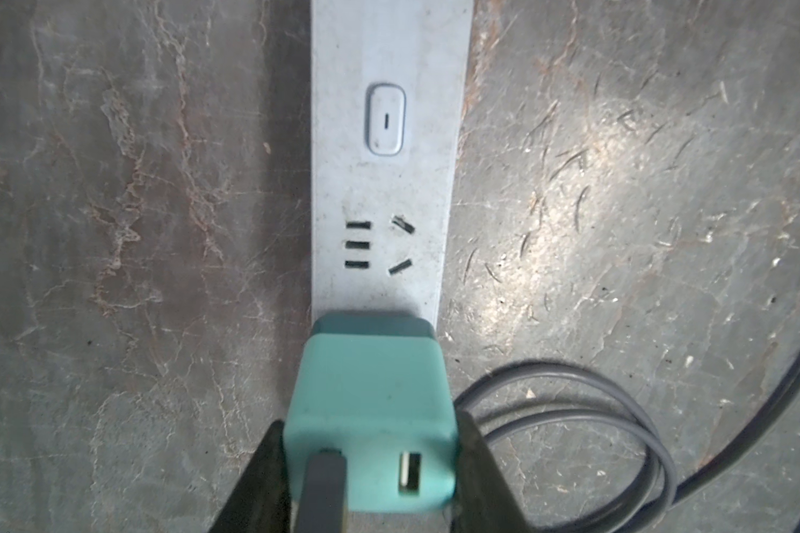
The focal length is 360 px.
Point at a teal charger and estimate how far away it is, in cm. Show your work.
Pixel: (373, 404)
Endpoints: (289, 410), (455, 416)
Size in pixels = sqrt((455 - 289)^2 + (416 - 410)^2) = 166 px
Real size ≈ 3.8 cm
Distance from the camera = focal length * real size / size in pixels = 360 * 3.8 / 166 = 8.2 cm
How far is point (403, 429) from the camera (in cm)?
7.8
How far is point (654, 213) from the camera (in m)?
0.146
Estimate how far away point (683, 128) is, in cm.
13.6
